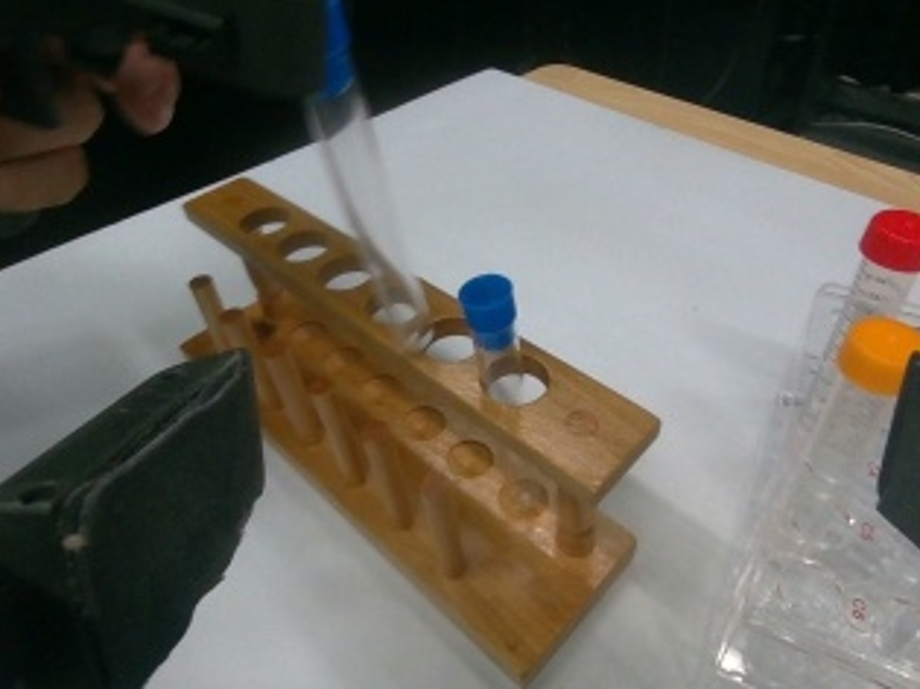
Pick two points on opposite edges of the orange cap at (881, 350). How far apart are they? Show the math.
Actual size ≈ 2.2 cm
Edge pixels: (855, 384), (904, 322)
Size in the image = √((904 - 855)² + (384 - 322)²) = 79 px
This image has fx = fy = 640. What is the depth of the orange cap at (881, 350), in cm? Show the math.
Distance from the camera = focal length × actual size / size in the image = 640 × 2.2 / 79 = 17.8 cm
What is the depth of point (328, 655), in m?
0.230
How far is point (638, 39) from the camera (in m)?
1.525
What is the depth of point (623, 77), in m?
1.594
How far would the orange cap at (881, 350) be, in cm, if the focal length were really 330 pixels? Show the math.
Distance from the camera = focal length × actual size / size in the image = 330 × 2.2 / 79 = 9.2 cm
